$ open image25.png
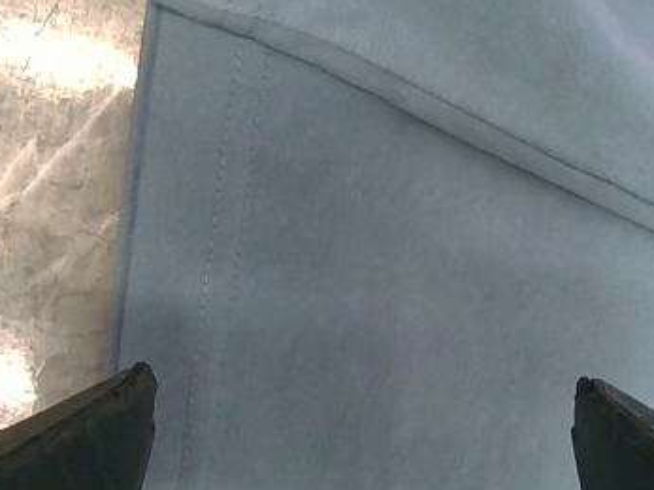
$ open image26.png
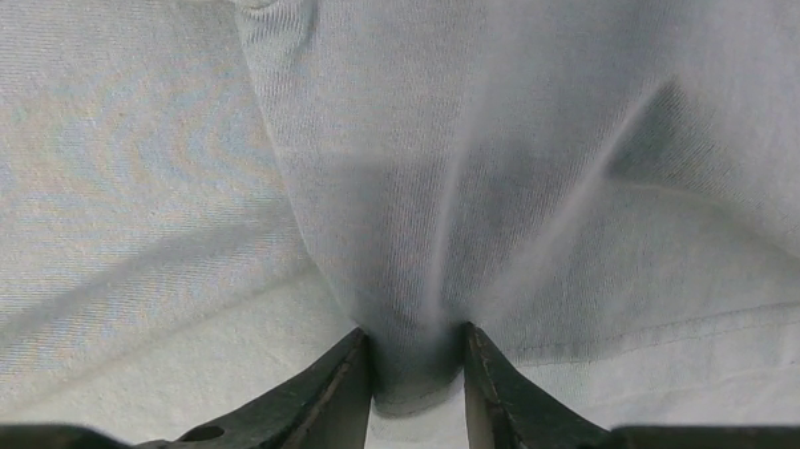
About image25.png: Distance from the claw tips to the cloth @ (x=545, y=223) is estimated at 73mm.
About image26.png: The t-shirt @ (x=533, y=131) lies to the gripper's right.
